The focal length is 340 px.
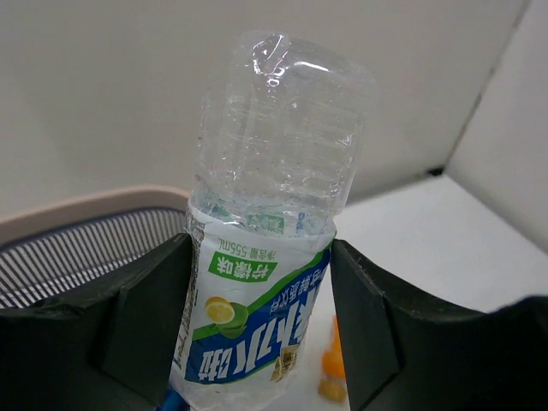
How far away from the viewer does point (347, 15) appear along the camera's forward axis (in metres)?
0.502

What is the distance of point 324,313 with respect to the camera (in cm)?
58.4

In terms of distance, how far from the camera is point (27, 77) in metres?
0.393

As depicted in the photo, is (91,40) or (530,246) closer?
(91,40)

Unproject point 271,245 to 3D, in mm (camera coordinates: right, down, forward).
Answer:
(-1, 14, 127)

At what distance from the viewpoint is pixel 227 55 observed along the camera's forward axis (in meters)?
0.465

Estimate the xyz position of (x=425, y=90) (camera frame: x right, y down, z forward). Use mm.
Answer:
(309, -242, 682)

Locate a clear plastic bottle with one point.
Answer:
[272,197]

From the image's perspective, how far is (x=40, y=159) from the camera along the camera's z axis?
18.30 inches

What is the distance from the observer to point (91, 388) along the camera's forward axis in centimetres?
7.1

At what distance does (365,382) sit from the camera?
93 millimetres

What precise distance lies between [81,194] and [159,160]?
13.2cm

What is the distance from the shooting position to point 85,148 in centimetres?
47.9

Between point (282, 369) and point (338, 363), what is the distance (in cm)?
36.2

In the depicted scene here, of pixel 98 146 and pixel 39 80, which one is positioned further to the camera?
pixel 98 146

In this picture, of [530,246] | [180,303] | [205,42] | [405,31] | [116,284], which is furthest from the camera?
[530,246]

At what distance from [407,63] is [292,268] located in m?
0.612

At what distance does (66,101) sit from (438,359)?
501 mm
